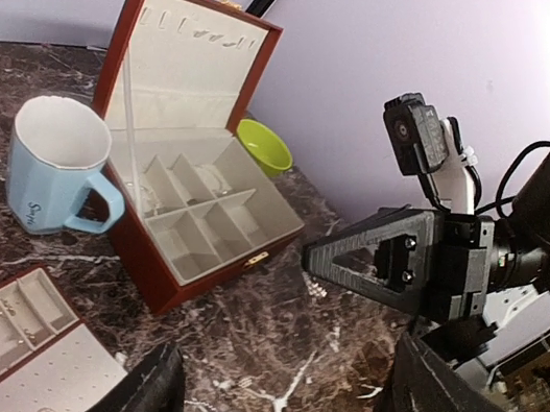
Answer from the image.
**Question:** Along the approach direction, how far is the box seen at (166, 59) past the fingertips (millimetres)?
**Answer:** 317 millimetres

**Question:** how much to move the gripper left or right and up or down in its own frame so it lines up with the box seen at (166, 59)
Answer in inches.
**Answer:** left 5.1 inches, up 1.9 inches

